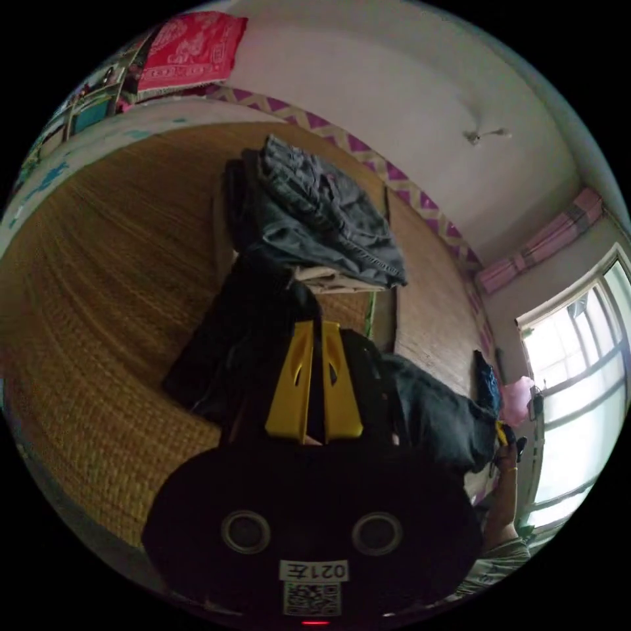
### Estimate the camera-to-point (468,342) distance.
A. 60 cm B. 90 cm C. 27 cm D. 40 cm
B

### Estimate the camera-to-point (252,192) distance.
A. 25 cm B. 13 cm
A

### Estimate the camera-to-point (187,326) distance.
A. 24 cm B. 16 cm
A

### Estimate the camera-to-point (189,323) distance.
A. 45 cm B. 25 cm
B

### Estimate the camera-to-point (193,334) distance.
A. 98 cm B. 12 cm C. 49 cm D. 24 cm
D

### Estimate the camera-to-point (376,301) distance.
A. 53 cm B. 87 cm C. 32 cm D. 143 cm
A

